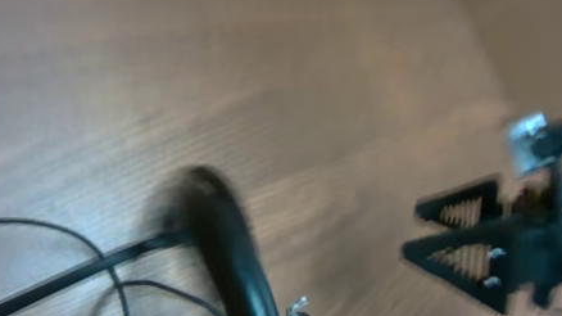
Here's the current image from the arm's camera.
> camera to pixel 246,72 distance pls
About 54.7 centimeters.
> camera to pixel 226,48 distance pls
About 54.3 centimeters.
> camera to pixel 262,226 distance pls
About 47.7 centimeters.
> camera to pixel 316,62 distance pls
About 62.5 centimeters.
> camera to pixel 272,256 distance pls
About 47.1 centimeters.
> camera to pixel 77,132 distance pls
About 40.5 centimeters.
